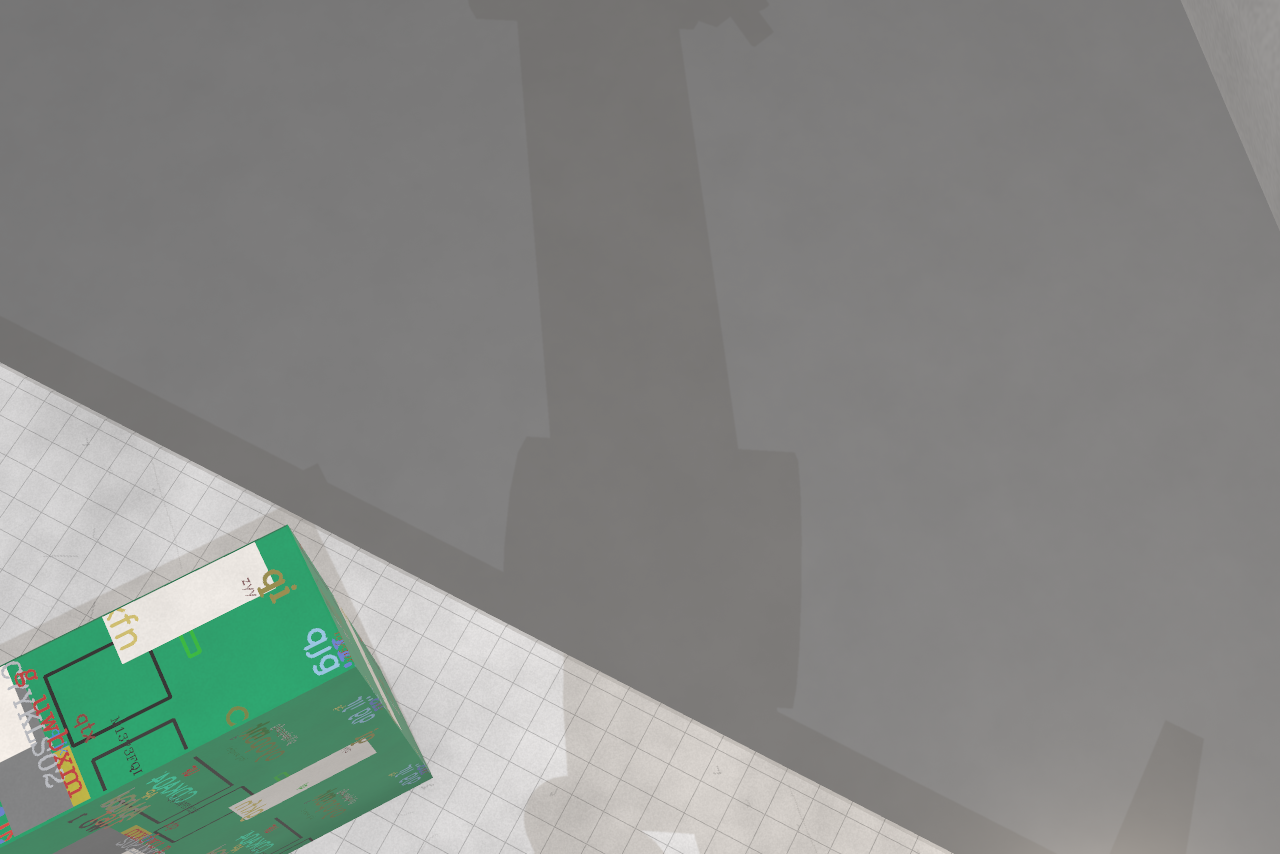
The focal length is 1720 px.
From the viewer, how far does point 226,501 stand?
76.3cm

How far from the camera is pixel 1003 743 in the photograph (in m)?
1.34

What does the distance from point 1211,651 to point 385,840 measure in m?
0.87

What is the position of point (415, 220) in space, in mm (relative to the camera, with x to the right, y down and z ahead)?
(-199, -183, 1524)

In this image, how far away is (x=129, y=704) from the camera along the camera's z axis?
21.00 inches

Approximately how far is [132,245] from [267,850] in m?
0.95

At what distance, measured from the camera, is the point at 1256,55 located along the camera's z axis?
15.2cm

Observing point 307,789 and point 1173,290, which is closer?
point 307,789

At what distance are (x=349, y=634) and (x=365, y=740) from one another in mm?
41

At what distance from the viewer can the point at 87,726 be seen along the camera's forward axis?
1.743ft

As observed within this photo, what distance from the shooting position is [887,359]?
4.813ft

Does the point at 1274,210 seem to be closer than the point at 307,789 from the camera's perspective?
Yes

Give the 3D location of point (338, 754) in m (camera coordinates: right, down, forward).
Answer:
(-0.108, 0.117, 0.614)

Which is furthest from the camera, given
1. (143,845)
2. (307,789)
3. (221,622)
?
(307,789)

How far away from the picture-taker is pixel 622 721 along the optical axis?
2.374 ft

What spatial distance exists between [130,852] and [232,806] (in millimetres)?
37

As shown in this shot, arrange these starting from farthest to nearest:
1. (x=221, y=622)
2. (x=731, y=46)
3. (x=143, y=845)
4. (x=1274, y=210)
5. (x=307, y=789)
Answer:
(x=731, y=46), (x=307, y=789), (x=143, y=845), (x=221, y=622), (x=1274, y=210)

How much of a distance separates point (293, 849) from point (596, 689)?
0.14 m

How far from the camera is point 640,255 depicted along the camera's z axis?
1.51 metres

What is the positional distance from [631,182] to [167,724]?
105.9 centimetres

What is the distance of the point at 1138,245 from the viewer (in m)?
1.50

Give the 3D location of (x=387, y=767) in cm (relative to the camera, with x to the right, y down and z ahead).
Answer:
(-9.7, 13.1, 66.4)
